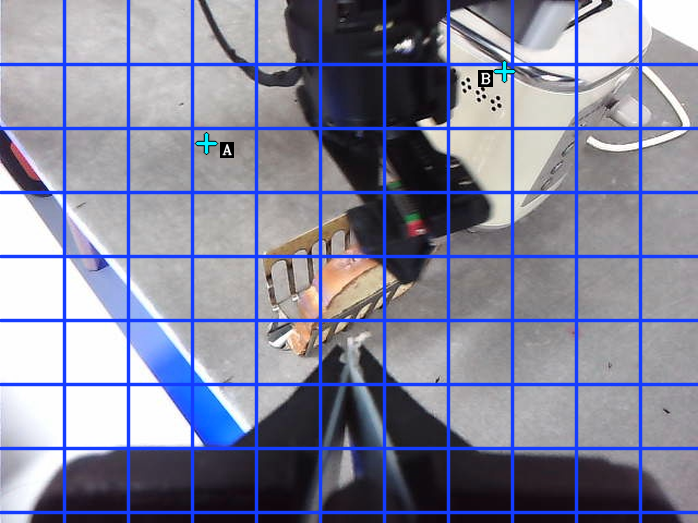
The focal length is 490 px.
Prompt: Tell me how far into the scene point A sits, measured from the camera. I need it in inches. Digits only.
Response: 19.7

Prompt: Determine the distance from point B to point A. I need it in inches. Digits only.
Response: 11.9

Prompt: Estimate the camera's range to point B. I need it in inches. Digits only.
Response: 13.2

